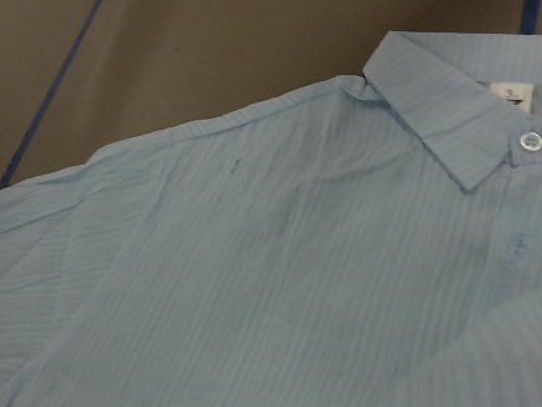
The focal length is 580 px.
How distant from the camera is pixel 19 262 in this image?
445 mm

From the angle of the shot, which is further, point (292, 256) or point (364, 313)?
point (292, 256)

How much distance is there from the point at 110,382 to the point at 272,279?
0.122 metres

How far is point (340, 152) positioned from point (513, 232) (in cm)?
12.2

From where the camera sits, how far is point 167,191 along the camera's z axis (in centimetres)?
42.8

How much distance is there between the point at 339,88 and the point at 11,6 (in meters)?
0.416

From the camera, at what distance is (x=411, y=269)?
338mm

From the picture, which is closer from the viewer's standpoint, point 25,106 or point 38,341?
point 38,341

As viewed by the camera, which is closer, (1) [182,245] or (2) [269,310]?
(2) [269,310]

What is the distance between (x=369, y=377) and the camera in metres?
0.315

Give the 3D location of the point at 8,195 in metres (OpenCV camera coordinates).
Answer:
(-0.221, -0.007, 0.485)

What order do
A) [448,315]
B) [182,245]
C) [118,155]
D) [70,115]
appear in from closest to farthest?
[448,315] < [182,245] < [118,155] < [70,115]

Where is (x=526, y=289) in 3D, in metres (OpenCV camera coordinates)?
(0.136, 0.046, 0.311)

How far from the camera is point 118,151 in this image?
465mm

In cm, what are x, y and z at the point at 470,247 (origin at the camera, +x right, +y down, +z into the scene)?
(11.4, 2.5, 33.2)

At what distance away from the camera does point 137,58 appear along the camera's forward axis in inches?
20.18

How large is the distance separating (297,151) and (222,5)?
0.598ft

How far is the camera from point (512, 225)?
12.97 inches

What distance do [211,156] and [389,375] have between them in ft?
0.666

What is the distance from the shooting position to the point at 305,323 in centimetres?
34.2

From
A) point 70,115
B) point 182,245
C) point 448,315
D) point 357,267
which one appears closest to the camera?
point 448,315

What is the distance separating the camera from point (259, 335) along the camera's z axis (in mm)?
349

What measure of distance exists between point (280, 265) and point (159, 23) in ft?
0.919
